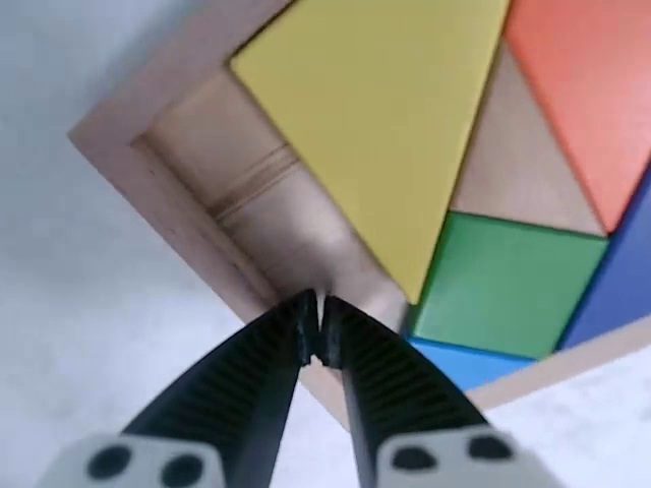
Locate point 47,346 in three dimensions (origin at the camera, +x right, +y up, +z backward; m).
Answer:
(-0.097, -0.034, -0.154)

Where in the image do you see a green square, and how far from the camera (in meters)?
(508, 280), 0.145 meters

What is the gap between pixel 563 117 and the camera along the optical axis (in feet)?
0.408

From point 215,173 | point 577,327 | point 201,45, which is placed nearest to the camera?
point 201,45

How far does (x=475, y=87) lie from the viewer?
115 mm

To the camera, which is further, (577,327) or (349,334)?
(577,327)

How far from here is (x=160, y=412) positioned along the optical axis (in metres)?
0.086

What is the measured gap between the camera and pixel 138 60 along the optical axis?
0.363 feet

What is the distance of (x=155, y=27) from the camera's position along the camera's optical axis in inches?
4.24

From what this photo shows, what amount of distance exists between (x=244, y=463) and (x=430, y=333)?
91 mm

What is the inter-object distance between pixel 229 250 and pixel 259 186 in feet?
0.069

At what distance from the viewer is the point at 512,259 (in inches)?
5.56

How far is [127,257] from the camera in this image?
13.6cm

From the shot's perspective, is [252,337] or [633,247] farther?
[633,247]

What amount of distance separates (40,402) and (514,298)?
0.171 metres

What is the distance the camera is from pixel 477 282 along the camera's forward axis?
14.6 centimetres

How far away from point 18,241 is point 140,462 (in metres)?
0.096

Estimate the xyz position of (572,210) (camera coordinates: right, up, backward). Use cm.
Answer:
(7.0, 1.0, -13.6)
